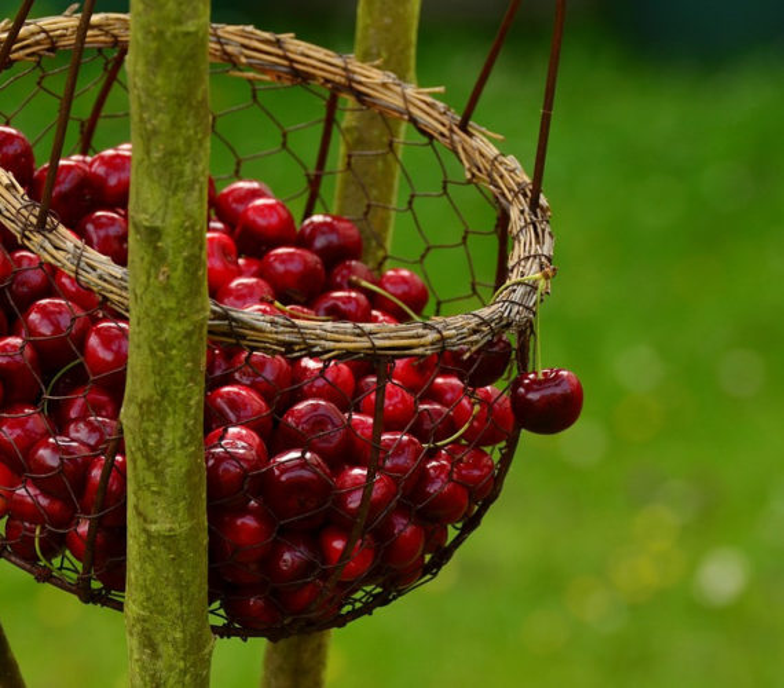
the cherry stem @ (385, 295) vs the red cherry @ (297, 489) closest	red cherry
